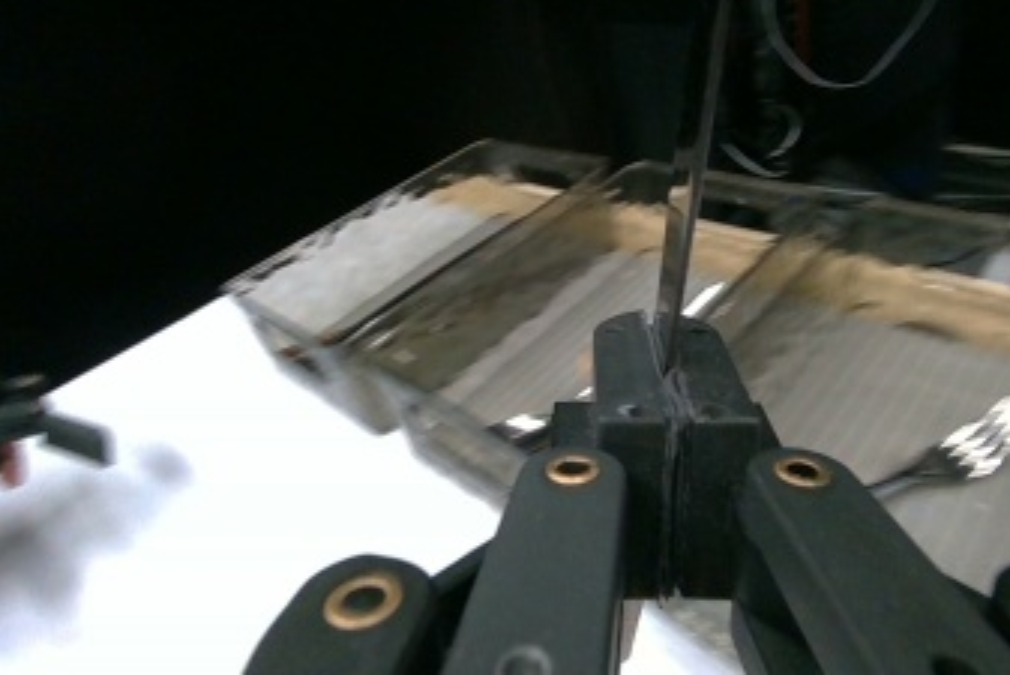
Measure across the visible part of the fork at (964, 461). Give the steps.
Real size ≈ 2.4 cm
Opposite edges: (949, 436), (976, 479)
Size in pixels = √((976 − 949)² + (479 − 436)²) = 51 px
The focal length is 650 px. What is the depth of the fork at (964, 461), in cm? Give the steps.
Distance = focal length × real size / size in pixels = 650 × 2.4 / 51 = 30.6 cm
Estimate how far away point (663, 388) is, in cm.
8.9
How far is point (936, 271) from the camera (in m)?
0.390
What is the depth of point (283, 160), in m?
1.101
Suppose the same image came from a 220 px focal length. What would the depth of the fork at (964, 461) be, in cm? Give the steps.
Distance = focal length × real size / size in pixels = 220 × 2.4 / 51 = 10.4 cm
